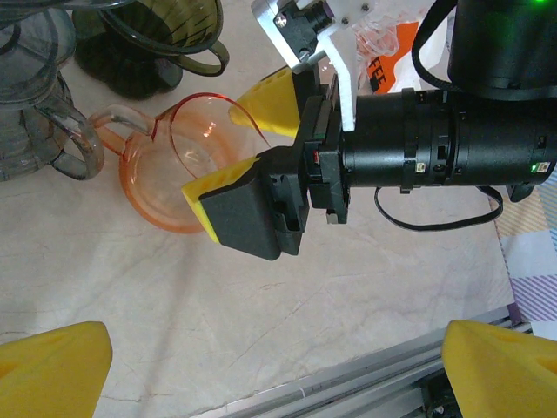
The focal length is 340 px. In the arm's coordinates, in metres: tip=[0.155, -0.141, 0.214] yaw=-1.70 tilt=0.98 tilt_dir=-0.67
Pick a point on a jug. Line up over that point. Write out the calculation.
Jug: pixel (190, 141)
Going straight down, the gripper lands at: (105, 335)
Gap right in the picture ≈ 0.048 m
Gap up in the picture ≈ 0.169 m
Picture right, in the arm's axes = (cos(yaw), sin(yaw)) = (cos(-1.70), sin(-1.70)) = (-0.129, -0.992)
Picture up, in the arm's axes = (-sin(yaw), cos(yaw)) = (0.992, -0.129)
Move = gap right × picture right + gap up × picture up = 0.048 × (-0.129, -0.992) + 0.169 × (0.992, -0.129) = (0.161, -0.069) m
Target = tip + move = (0.155, -0.141) + (0.161, -0.069) = (0.316, -0.210) m
Length of the move = √(0.161² + (-0.069)²) = 0.175 m
Lined up before the move (within 0.02 m)? 0.175 ≥ 0.02, so no
